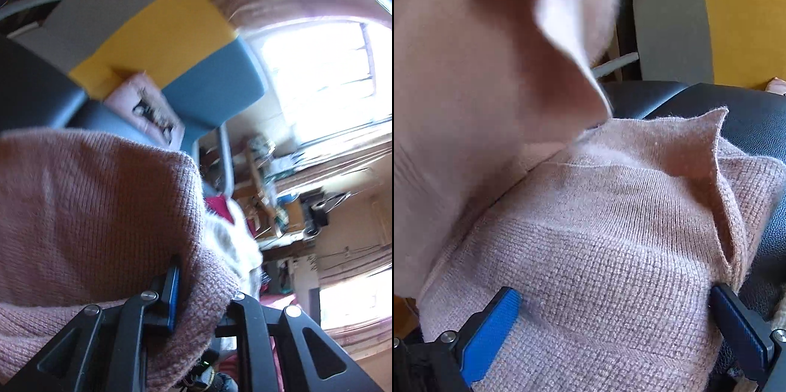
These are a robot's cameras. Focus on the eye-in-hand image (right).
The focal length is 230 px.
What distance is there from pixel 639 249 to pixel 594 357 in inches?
2.22

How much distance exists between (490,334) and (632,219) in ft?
0.303

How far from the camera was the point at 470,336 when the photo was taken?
0.063m

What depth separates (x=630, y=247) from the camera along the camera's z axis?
0.111m

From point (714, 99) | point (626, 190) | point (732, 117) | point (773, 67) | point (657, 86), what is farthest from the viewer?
point (773, 67)

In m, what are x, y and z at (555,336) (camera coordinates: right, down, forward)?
(-0.017, 0.063, 0.091)

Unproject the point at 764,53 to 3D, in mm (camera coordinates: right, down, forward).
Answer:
(587, -532, 518)

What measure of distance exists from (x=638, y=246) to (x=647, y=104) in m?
0.293

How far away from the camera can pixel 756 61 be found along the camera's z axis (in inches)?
22.12

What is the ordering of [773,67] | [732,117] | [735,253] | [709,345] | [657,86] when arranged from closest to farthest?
1. [709,345]
2. [735,253]
3. [732,117]
4. [657,86]
5. [773,67]

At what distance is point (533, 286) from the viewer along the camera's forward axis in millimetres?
106

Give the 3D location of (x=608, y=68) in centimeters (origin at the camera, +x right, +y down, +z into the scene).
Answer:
(6.8, -56.2, 90.0)

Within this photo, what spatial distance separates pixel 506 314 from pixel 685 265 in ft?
0.287

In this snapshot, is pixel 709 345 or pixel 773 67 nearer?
pixel 709 345

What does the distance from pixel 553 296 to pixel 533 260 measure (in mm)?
23

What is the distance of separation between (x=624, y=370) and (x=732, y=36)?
979 mm

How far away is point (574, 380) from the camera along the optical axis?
7.4cm

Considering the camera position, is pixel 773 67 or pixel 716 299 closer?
pixel 716 299

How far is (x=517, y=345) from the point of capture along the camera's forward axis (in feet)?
0.296

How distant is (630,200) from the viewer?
13.4 centimetres

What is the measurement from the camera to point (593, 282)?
0.099 metres

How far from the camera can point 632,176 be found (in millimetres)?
143

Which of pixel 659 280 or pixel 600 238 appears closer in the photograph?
pixel 659 280
